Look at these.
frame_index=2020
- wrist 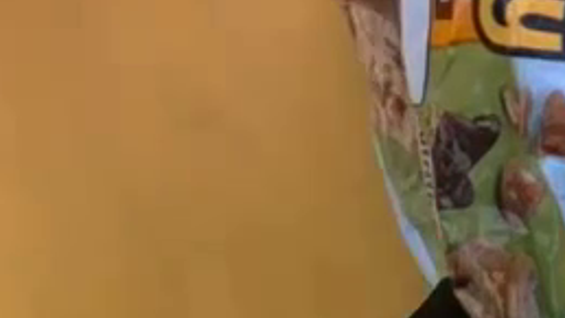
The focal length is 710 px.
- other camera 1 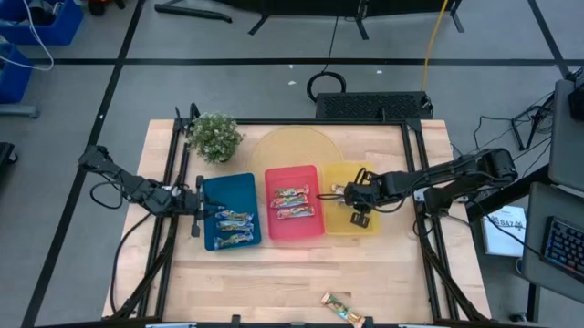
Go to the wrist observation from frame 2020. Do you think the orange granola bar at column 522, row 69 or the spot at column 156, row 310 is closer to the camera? The orange granola bar at column 522, row 69, I think.
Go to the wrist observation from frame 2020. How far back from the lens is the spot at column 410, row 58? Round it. I'd say 9 centimetres.
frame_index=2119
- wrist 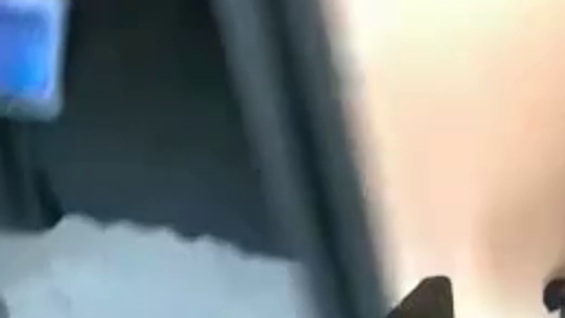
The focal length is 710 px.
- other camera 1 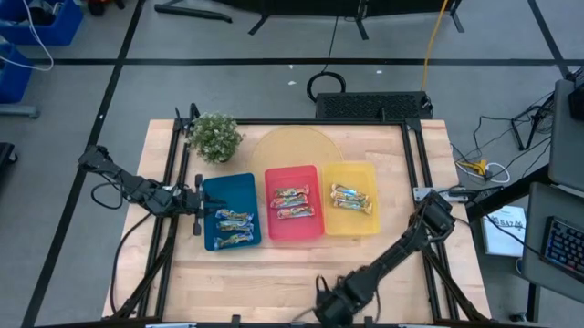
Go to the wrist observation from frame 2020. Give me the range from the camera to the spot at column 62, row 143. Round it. 14 centimetres or so.
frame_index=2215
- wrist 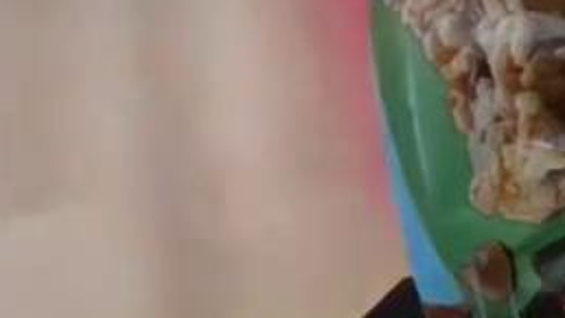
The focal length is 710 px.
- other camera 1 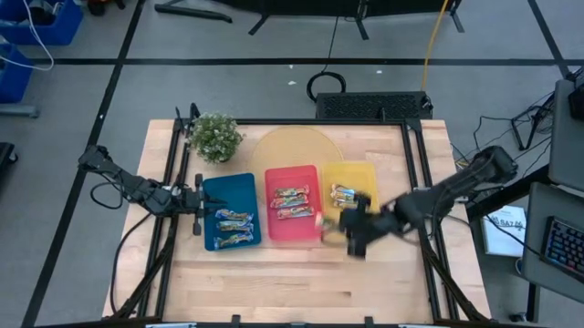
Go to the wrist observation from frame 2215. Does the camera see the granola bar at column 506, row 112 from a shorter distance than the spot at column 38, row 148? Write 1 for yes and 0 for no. 1
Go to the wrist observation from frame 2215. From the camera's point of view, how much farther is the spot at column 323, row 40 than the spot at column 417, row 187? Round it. Estimated 21 centimetres.
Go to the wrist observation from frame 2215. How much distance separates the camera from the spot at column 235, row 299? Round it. The spot at column 235, row 299 sits about 27 centimetres away.
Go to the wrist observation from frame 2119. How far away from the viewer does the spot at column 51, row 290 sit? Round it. About 111 centimetres from the camera.
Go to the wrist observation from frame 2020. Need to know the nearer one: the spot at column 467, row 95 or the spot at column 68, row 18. It looks like the spot at column 467, row 95 is nearer.
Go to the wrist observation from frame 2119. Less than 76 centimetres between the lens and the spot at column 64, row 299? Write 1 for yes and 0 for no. 0
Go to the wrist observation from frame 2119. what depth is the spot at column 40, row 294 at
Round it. 112 centimetres from the camera.
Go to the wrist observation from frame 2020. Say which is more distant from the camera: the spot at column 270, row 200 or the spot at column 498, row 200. The spot at column 270, row 200 is more distant.
